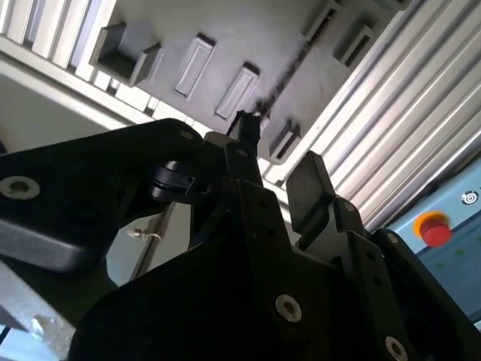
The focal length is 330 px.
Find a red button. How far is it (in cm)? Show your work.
Location: (435, 231)
Opposite edges: (429, 219), (442, 245)
Size in the image = √((442 − 429)² + (245 − 219)²) = 29 px
Physical size ≈ 2.9 cm
Depth = focal length × physical size / size in the image = 330 × 2.9 / 29 = 33.0 cm
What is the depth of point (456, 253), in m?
0.383
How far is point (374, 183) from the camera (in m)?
0.372
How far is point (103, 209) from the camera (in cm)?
7.0
